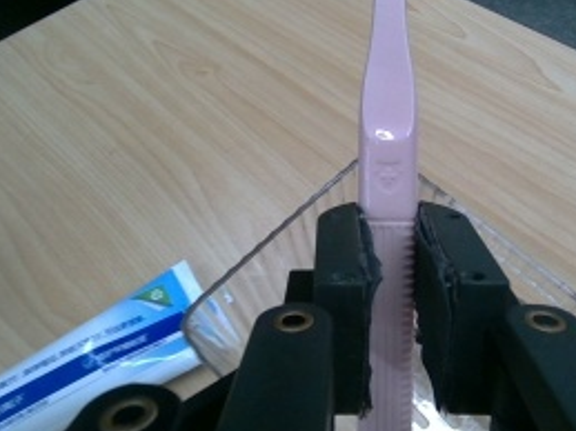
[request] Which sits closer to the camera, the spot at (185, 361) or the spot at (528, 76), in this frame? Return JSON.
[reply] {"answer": "spot at (185, 361)"}
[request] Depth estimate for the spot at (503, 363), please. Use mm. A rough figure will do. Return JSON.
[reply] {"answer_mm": 68}
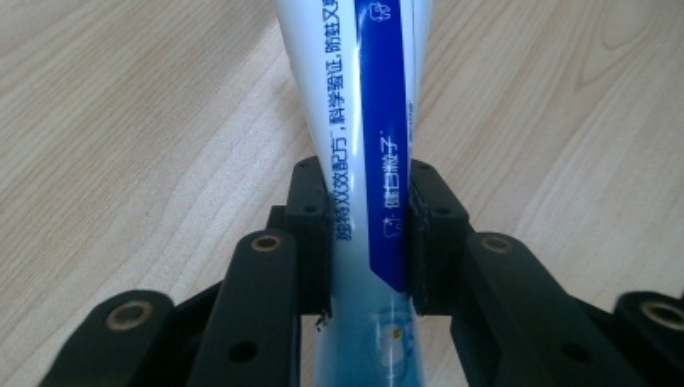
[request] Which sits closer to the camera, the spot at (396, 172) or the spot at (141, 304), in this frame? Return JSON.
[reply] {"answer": "spot at (141, 304)"}
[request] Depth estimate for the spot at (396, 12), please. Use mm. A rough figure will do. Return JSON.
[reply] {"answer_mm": 84}
